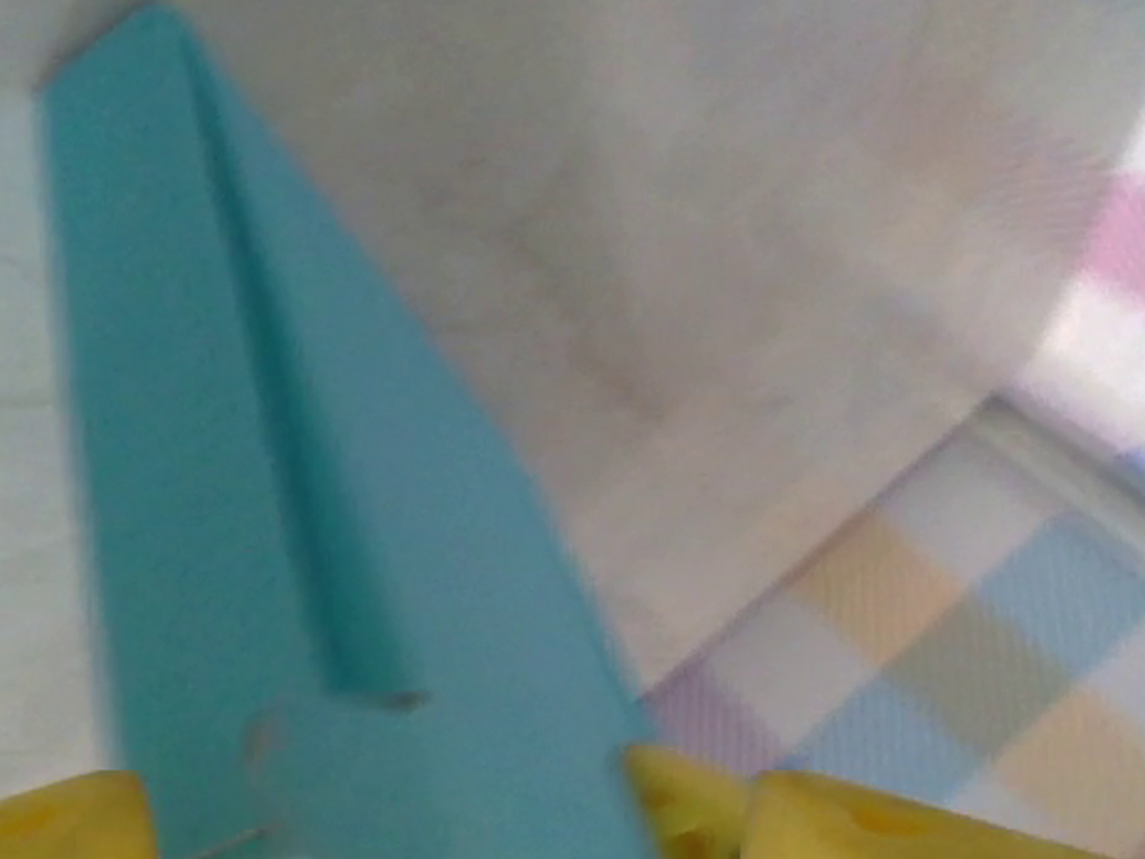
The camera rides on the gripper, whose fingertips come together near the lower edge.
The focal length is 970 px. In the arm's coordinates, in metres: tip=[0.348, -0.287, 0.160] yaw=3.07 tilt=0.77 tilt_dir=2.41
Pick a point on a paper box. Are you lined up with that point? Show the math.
Paper box: at (331, 578)
Going straight down, the gripper lands at: (250, 569)
Gap right in the image: about 0.009 m
Gap up in the image: about -0.008 m
Image right, in the arm's axes = (cos(yaw), sin(yaw)) = (cos(3.07), sin(3.07)) = (-0.997, 0.072)
Image up, in the arm's axes = (-sin(yaw), cos(yaw)) = (-0.072, -0.997)
Move = gap right * image right + gap up * image up = 0.009 * (-0.997, 0.072) + (-0.008) * (-0.072, -0.997) = (-0.008, 0.009) m
Goal = tip + move = (0.348, -0.287) + (-0.008, 0.009) = (0.340, -0.278) m
Distance to move = sqrt((-0.008)^2 + 0.009^2) = 0.012 m
Lined up (within 0.02 m)? 0.012 < 0.02, so yes
